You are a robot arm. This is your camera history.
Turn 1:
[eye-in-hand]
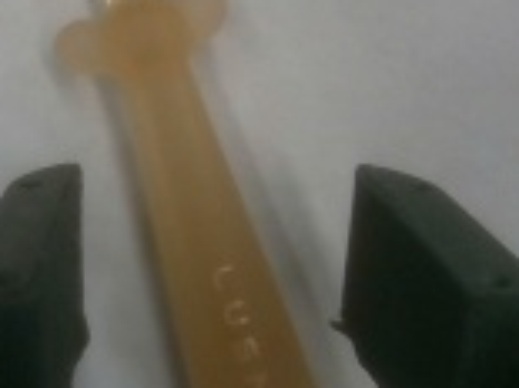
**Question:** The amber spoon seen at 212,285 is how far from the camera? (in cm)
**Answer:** 10.8

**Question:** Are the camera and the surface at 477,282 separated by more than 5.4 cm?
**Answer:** yes

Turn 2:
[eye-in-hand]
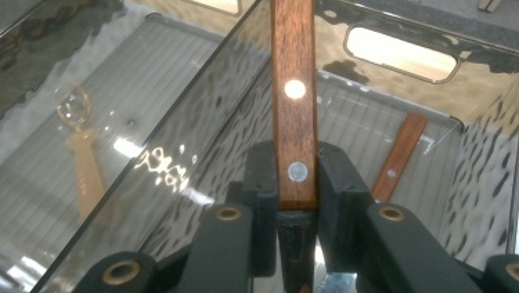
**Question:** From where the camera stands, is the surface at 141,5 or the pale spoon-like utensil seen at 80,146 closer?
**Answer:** pale spoon-like utensil seen at 80,146

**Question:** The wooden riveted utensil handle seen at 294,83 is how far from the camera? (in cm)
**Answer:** 8.2

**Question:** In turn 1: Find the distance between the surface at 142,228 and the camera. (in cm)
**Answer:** 12.0

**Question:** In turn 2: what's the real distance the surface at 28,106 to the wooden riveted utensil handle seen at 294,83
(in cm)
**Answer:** 26.5

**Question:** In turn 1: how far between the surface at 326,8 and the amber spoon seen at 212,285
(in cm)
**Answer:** 5.3

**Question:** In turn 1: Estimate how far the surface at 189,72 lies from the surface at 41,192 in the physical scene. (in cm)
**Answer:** 3.6

